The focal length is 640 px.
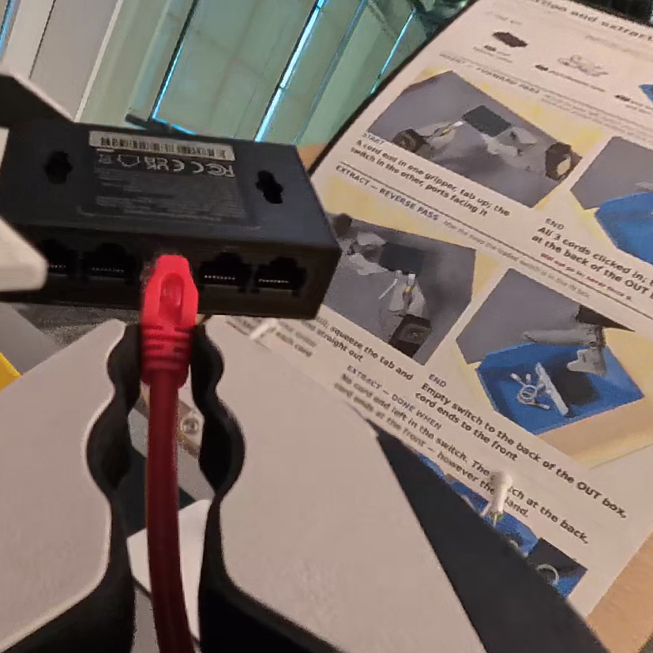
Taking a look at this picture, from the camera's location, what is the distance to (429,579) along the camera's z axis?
76 millimetres

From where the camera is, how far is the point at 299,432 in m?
0.097

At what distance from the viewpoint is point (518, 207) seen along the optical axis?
1.470ft

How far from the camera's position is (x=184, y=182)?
155mm
